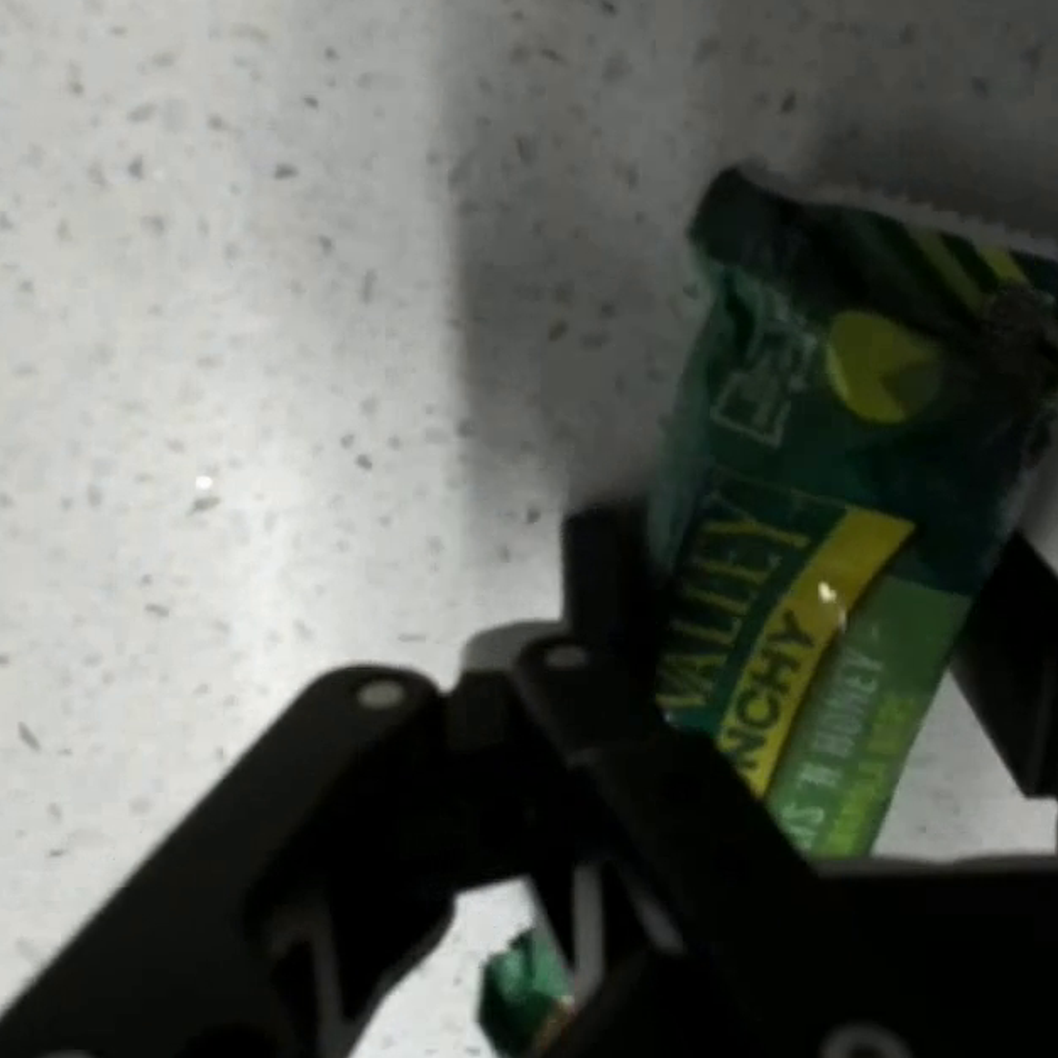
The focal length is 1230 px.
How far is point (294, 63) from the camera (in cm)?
14.8
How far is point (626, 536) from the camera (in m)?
0.165
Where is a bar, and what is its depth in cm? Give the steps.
Position in the image: (820, 534)
Endpoints: (669, 418), (988, 577)
Apparent span = √((988 - 669)² + (577 - 418)²) = 356 px
Real span ≈ 4.1 cm
Distance from the camera = focal length · real span / apparent span = 1230 · 4.1 / 356 = 14.2 cm
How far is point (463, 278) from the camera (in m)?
0.157
